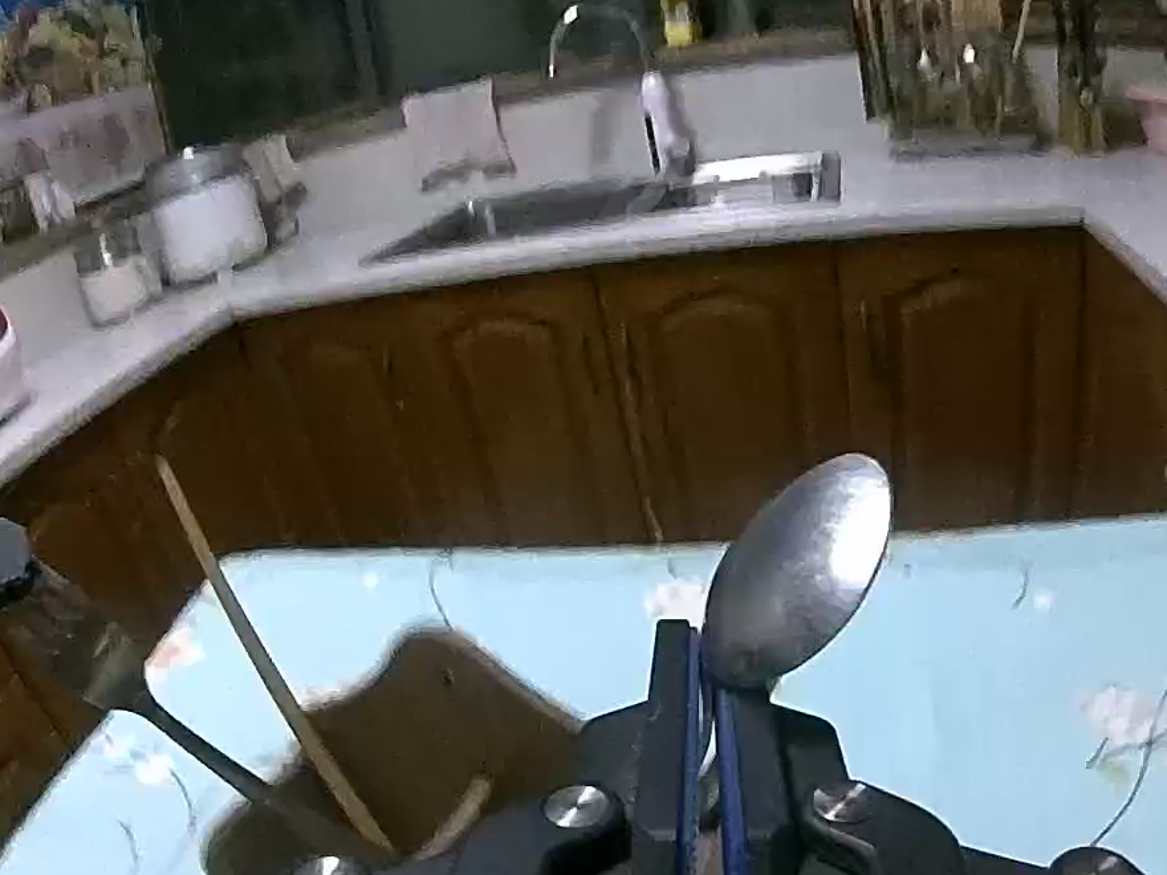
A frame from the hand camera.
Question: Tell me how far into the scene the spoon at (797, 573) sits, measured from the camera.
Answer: It's about 10.6 centimetres away.

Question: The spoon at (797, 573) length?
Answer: It measures roughly 3.7 centimetres.

